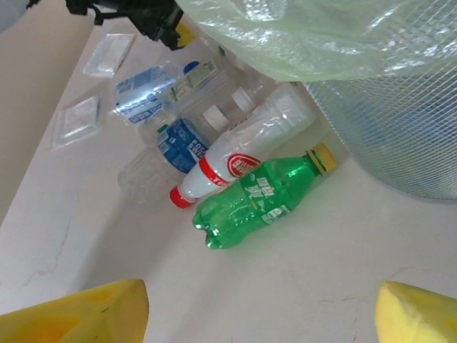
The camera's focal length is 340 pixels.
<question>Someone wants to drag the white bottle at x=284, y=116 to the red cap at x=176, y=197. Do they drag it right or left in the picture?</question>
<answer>left</answer>
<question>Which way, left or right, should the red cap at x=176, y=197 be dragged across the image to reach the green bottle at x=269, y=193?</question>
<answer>right</answer>
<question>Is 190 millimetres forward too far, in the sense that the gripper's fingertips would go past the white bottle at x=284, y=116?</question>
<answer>no</answer>
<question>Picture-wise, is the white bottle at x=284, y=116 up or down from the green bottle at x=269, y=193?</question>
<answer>up</answer>
